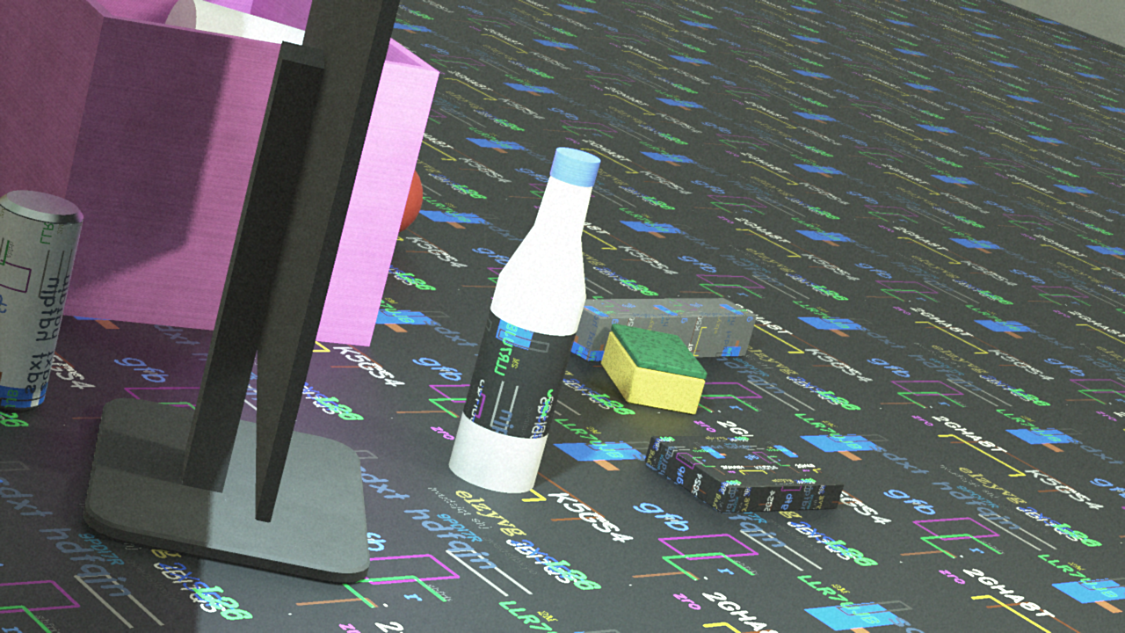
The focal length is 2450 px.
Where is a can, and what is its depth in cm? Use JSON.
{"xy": [32, 290], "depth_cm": 152.3}
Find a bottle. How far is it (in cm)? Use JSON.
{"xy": [528, 338], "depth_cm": 161.8}
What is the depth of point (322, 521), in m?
1.488
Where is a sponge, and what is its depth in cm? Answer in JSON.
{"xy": [653, 369], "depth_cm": 190.5}
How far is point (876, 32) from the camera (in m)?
4.424
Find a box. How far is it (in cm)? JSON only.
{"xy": [743, 473], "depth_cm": 175.6}
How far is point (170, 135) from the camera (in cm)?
174.4
